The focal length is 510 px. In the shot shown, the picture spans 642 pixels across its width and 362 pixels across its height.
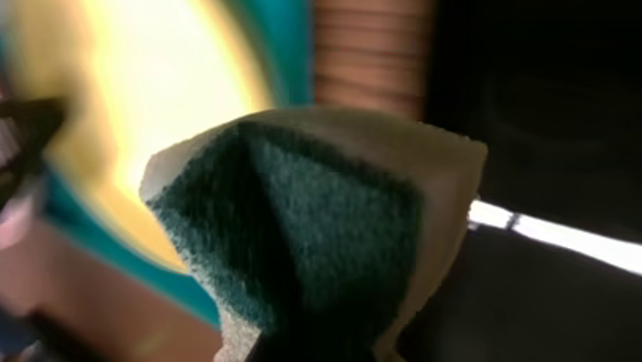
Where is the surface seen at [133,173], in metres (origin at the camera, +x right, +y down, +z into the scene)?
(-0.112, -0.005, 0.304)

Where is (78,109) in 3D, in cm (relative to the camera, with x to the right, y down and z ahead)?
(-14.7, -4.3, 30.5)

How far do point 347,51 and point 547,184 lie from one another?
8.3cm

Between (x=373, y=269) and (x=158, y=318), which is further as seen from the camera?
(x=158, y=318)

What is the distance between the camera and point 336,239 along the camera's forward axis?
0.248 feet

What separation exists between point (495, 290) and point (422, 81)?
3.36 inches

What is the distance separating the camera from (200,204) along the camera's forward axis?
79 millimetres

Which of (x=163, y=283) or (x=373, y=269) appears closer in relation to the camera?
(x=373, y=269)

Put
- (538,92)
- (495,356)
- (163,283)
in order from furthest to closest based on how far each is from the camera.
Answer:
(163,283) > (495,356) > (538,92)

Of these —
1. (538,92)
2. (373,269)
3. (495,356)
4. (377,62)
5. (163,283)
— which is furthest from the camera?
(163,283)

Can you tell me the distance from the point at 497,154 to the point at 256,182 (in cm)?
11.6

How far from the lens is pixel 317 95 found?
205 mm

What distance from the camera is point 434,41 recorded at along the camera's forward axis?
0.166 meters

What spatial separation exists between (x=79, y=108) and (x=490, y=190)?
0.798ft

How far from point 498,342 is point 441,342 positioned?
2.7 centimetres

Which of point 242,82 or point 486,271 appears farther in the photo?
point 242,82

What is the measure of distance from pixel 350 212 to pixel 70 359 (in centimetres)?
53.4

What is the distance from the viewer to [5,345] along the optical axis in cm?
49.9

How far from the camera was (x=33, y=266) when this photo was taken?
501mm

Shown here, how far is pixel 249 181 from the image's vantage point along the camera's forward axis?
7.9 centimetres

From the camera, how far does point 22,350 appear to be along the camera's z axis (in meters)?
0.513

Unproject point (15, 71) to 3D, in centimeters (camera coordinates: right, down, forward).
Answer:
(-20.4, -7.3, 33.2)

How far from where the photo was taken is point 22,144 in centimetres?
27.7
